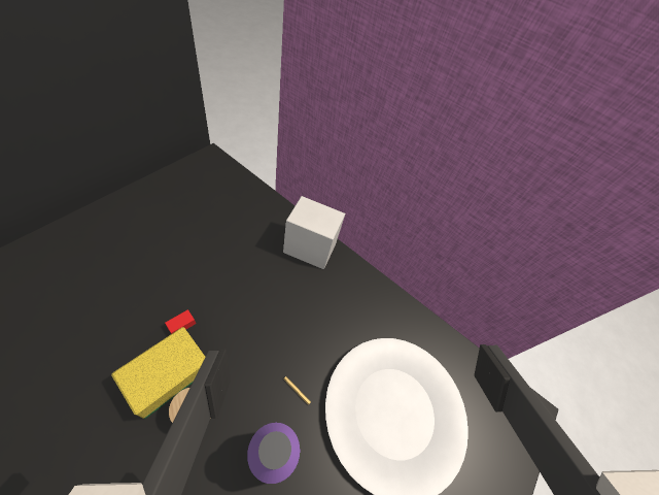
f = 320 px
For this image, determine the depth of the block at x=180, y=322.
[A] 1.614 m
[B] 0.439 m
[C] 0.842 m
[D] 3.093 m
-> [B]
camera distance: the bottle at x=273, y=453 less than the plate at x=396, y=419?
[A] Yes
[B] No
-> [A]
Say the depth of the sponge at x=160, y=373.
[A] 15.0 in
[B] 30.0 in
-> [A]
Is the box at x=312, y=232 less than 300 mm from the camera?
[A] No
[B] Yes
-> [A]
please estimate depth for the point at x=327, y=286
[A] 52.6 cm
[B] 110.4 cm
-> [A]
